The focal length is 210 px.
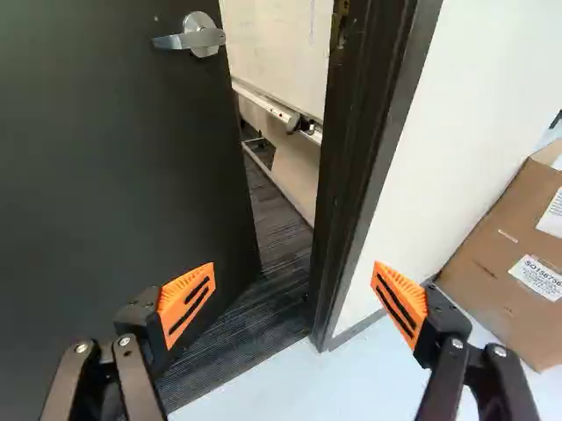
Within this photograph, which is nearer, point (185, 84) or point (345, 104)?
point (345, 104)

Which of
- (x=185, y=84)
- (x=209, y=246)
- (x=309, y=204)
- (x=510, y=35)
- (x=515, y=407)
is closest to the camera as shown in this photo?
(x=515, y=407)

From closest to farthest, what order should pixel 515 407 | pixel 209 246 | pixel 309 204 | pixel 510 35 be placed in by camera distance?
pixel 515 407
pixel 510 35
pixel 209 246
pixel 309 204

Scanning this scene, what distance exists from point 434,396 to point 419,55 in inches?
11.75

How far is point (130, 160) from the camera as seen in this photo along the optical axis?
0.434 metres

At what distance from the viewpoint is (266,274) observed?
114.8cm

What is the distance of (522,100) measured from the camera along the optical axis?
40.4 cm

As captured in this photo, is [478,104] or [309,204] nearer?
[478,104]

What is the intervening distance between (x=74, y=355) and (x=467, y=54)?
466 millimetres

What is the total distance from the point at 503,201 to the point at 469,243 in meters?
0.228

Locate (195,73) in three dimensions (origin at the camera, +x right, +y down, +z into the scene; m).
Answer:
(-0.211, -0.332, 0.472)

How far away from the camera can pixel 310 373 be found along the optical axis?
82.1 cm

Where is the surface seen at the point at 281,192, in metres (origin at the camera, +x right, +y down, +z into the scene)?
(-0.058, -0.217, 1.711)

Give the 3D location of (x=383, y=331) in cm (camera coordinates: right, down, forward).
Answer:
(42.1, 50.2, 92.7)

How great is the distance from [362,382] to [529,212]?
2.754 ft

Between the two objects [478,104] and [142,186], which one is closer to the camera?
[478,104]

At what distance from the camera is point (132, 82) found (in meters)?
0.385

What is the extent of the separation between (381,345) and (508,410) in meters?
0.987

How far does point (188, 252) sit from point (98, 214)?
10.82 inches

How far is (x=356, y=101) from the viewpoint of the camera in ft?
0.913

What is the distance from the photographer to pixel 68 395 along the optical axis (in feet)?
0.256

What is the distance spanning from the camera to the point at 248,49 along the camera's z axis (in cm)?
128.0

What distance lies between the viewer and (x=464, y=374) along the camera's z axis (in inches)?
3.53
